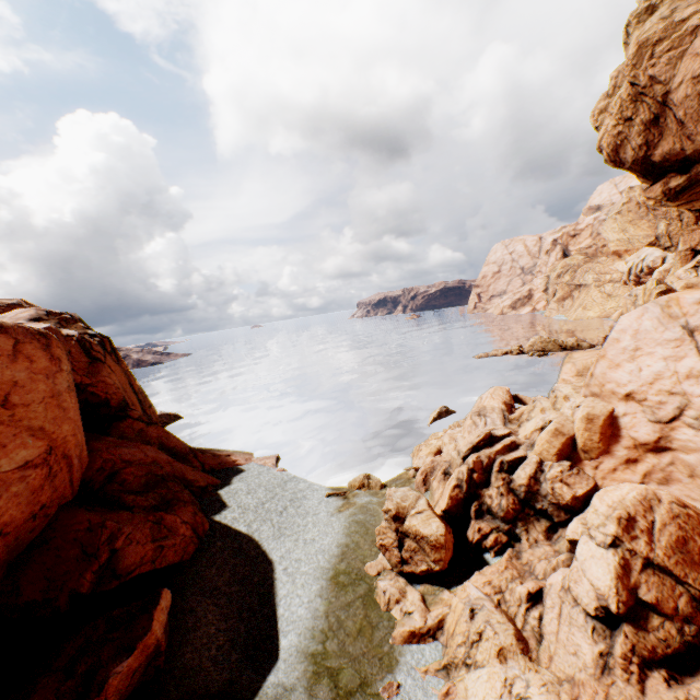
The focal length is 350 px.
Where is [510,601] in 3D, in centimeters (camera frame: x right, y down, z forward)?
(534, 837, 1166)

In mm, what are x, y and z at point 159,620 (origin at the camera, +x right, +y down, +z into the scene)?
(-5419, 7686, 9938)

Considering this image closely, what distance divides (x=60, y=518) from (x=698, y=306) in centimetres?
2647

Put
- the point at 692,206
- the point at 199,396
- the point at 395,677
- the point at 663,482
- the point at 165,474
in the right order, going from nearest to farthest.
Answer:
the point at 395,677 < the point at 663,482 < the point at 165,474 < the point at 692,206 < the point at 199,396

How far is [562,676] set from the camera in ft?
30.1

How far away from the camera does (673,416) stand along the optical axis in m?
12.2

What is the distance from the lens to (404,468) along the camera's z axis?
25453 millimetres

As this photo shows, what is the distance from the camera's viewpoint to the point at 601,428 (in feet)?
44.8

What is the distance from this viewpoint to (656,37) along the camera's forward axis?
102ft

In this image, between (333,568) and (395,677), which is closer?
(395,677)

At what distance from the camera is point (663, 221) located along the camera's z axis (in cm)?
7056

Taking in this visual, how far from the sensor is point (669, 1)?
37.0 meters

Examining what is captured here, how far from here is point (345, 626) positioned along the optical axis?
12.6 meters

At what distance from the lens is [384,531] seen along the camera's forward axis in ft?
50.0

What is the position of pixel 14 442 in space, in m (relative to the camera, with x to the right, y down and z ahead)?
(-14.02, 3.87, 14.64)

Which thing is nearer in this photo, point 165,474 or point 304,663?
point 304,663

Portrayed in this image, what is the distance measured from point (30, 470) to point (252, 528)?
33.2 feet

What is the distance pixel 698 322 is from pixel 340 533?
1702 cm

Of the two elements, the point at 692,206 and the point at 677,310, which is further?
the point at 692,206

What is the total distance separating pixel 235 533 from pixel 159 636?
8125mm

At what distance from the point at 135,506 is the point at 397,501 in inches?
484

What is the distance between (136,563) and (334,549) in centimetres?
831

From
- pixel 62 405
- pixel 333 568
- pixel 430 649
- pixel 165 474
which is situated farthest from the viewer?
pixel 165 474
